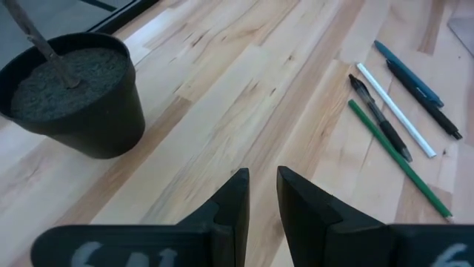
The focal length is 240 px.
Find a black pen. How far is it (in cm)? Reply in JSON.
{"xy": [358, 84], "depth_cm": 33.0}
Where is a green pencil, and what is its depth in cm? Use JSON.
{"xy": [433, 199], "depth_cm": 24.4}
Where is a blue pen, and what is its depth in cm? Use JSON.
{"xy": [430, 96], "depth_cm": 31.4}
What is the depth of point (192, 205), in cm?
25.0
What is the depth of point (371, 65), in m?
0.361
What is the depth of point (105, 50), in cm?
26.2
